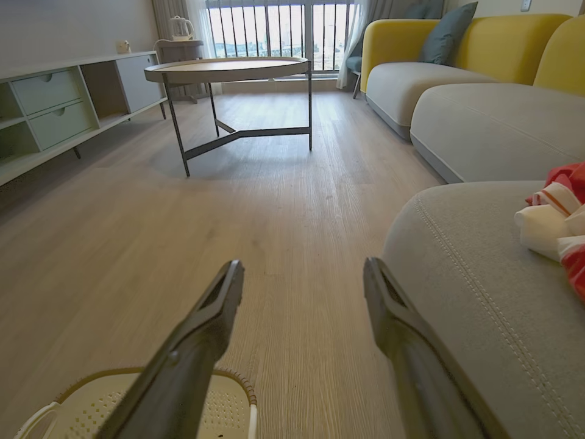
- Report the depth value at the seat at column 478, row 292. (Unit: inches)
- The estimated depth of the seat at column 478, row 292 from the camera is 12.0 in.
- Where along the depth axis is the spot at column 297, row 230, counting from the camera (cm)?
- The spot at column 297, row 230 appears at a camera distance of 104.0 cm.
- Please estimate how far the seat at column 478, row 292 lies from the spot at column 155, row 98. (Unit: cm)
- Straight-line distance, the seat at column 478, row 292 to the spot at column 155, row 98: 253.8 cm.
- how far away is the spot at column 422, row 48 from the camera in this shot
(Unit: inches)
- The spot at column 422, row 48 appears at a camera distance of 95.0 in.
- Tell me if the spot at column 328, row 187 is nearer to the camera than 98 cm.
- no
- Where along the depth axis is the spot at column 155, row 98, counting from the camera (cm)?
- From the viewpoint of this photo, the spot at column 155, row 98 is 229.1 cm away.
